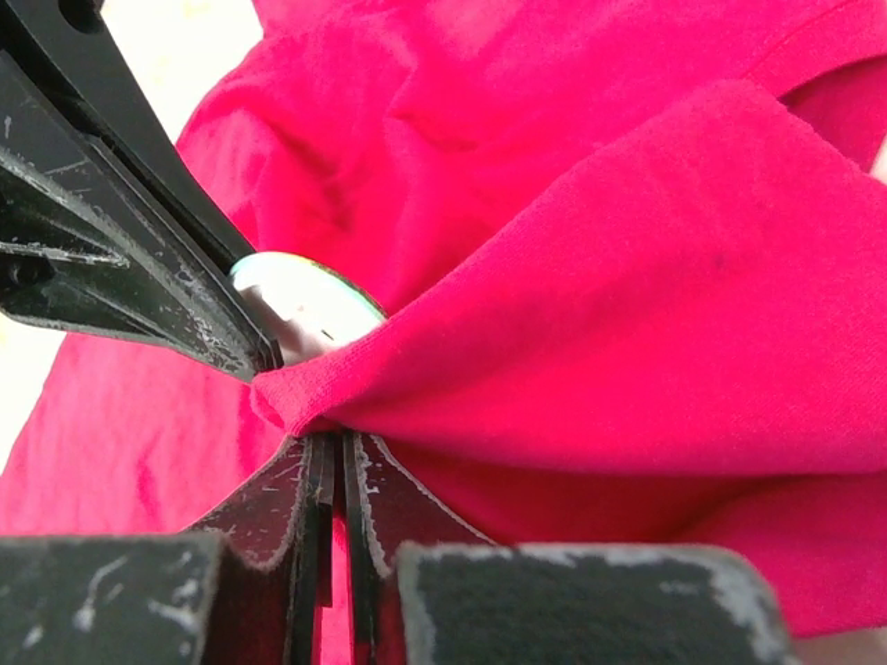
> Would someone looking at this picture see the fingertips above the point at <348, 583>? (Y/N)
Y.
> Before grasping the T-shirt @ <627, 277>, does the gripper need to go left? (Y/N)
N.
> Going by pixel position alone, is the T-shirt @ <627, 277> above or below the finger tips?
Above.
